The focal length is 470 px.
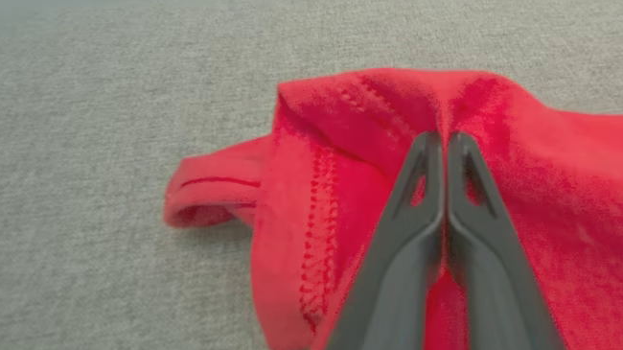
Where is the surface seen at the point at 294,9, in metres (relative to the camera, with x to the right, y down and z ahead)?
(-0.008, -0.081, 0.230)

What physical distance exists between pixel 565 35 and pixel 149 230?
0.576ft

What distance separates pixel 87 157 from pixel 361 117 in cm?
10.0

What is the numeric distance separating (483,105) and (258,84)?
97 mm

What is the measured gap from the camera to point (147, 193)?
0.158 metres

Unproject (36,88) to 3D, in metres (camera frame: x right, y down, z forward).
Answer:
(-0.104, -0.034, 0.203)

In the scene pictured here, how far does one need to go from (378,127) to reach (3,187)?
12.3cm

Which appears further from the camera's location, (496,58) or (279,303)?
(496,58)

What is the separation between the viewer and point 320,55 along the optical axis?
193 mm

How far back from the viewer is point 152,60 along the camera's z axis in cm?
20.6

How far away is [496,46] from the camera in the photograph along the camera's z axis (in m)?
0.182

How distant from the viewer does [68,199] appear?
0.530 ft

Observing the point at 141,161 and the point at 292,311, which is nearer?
the point at 292,311

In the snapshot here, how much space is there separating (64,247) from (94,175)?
0.026 metres

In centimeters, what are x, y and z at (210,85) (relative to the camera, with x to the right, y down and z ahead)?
(-3.8, -3.5, 18.9)

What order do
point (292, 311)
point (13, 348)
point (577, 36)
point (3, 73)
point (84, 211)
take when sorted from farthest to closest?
1. point (3, 73)
2. point (577, 36)
3. point (84, 211)
4. point (13, 348)
5. point (292, 311)

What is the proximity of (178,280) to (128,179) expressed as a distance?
43mm

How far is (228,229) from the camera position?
0.144 meters

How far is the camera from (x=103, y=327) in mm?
132

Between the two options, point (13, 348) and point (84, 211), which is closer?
point (13, 348)

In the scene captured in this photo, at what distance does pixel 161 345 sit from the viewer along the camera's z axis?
0.415ft

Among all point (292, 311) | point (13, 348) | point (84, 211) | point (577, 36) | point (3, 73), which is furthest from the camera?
point (3, 73)

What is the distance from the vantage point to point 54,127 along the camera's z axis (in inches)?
7.31
